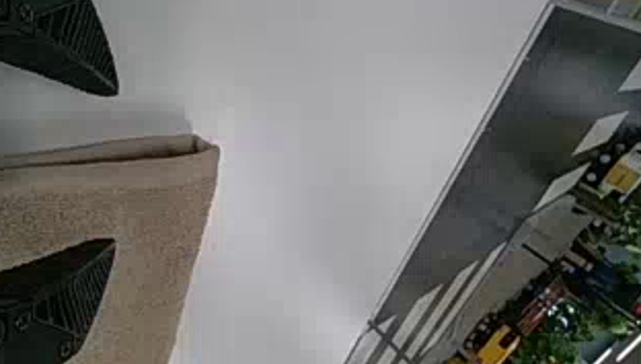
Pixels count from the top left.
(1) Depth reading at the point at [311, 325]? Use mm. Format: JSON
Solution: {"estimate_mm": 577}
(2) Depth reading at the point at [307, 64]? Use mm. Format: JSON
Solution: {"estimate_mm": 289}
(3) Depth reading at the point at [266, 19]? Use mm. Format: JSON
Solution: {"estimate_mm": 243}
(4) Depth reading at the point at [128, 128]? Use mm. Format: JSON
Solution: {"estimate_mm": 231}
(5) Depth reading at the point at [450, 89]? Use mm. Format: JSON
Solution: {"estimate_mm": 446}
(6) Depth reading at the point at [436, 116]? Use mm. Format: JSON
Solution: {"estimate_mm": 459}
